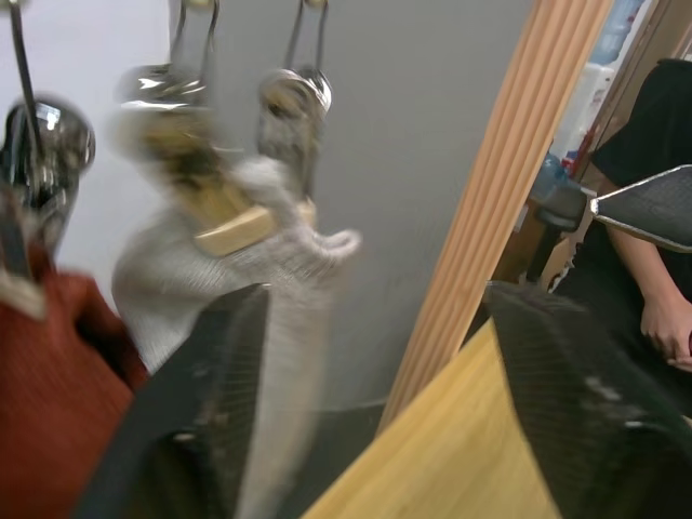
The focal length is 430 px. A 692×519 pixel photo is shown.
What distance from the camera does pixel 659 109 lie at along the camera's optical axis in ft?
2.757

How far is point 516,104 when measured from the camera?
28.6cm

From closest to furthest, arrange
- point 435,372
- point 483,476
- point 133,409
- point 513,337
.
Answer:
1. point 133,409
2. point 513,337
3. point 483,476
4. point 435,372

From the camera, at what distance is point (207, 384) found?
0.207ft

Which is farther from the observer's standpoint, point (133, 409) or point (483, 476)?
point (483, 476)

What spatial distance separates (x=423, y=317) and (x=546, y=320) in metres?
0.305

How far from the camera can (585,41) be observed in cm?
27.2

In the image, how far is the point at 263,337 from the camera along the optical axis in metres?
0.092

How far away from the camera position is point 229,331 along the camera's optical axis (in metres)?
0.075

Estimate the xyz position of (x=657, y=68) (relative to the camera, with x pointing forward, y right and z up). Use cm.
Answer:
(87.4, 67.0, 38.7)

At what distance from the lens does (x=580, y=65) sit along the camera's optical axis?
0.916 feet

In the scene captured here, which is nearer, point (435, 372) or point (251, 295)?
point (251, 295)

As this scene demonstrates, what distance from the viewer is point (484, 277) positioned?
13.64 inches

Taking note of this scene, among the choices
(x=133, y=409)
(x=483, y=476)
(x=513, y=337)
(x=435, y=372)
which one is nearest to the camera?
(x=133, y=409)

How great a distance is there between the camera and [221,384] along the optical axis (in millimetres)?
63

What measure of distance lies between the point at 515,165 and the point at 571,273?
0.721 m

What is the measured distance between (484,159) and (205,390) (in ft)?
0.946

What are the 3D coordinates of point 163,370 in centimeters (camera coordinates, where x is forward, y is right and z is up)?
(6.9, -2.9, -1.9)

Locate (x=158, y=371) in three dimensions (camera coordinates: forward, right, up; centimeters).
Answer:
(6.9, -3.0, -1.9)

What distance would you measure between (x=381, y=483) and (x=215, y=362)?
0.232 m

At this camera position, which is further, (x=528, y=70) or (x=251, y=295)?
(x=528, y=70)

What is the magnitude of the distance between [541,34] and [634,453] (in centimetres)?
28.2

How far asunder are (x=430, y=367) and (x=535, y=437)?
12.47 inches
